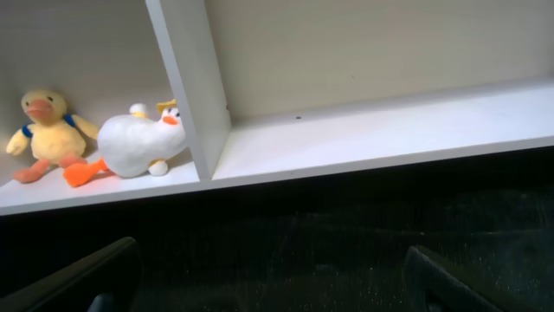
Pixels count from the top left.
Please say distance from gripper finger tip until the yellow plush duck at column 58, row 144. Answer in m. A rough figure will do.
0.43 meters
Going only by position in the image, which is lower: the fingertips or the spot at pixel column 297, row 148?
the fingertips
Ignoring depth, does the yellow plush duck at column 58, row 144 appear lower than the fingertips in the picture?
no
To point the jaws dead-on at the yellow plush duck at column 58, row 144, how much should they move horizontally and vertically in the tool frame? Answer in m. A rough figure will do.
0.31 meters left; 0.10 meters down
